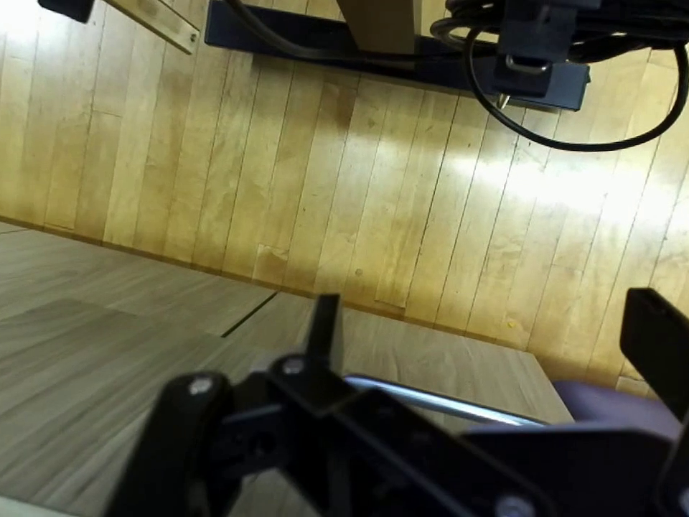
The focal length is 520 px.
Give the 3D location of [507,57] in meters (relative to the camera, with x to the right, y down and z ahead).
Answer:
(0.059, -0.072, 0.184)

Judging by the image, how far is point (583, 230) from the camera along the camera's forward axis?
2.879 ft

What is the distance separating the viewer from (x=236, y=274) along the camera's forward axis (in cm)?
98.6

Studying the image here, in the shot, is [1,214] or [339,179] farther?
[1,214]

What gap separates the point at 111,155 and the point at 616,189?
0.898 metres

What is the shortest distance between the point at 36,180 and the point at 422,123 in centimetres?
71.9

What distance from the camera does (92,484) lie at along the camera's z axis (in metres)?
0.198

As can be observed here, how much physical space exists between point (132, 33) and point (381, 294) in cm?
63.6

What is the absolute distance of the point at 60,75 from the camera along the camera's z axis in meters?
0.980

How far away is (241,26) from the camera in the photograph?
2.742 ft

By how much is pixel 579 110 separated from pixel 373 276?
17.75 inches

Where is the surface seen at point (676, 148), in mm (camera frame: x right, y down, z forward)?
(555, -183, 835)

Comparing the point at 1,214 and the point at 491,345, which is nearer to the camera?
the point at 491,345

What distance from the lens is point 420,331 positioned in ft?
2.725

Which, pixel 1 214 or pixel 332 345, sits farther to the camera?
pixel 1 214

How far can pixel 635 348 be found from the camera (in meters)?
0.147

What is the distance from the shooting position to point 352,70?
820 mm

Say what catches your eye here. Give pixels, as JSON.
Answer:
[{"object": "silver handle", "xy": [433, 400]}]
